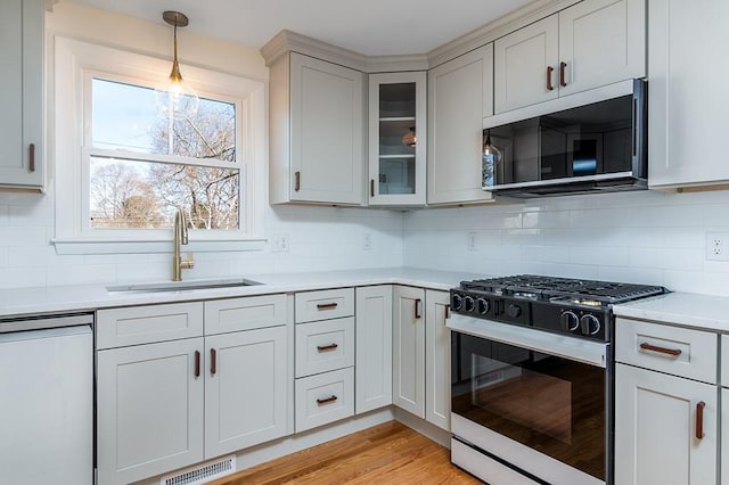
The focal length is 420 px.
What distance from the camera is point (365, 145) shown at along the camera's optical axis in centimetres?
287

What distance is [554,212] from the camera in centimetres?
241

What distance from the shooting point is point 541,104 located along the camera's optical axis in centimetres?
205

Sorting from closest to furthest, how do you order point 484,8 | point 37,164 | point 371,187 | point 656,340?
1. point 656,340
2. point 37,164
3. point 484,8
4. point 371,187

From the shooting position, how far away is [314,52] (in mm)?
2619

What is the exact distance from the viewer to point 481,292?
201 cm

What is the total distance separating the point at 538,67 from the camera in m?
2.15

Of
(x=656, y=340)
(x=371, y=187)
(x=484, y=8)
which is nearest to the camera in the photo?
(x=656, y=340)

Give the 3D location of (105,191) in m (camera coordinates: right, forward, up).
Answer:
(-1.44, 2.33, 0.28)

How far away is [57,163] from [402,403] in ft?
7.67

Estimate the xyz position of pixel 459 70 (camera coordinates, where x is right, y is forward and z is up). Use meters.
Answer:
(0.58, 2.57, 1.06)

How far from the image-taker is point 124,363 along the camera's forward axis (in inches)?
71.5

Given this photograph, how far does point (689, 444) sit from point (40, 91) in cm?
288

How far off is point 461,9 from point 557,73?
0.62 m

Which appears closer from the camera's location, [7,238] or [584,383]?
[584,383]

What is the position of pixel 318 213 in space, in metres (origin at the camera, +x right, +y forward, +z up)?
(-0.33, 3.02, 0.21)

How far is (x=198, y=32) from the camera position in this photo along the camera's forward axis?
8.26 ft

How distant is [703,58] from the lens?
1.61 meters

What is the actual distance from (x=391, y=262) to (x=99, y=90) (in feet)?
7.32

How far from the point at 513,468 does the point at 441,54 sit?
7.79 ft

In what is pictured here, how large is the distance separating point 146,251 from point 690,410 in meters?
2.58

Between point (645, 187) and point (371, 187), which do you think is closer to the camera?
point (645, 187)

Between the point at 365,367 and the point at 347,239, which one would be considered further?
the point at 347,239
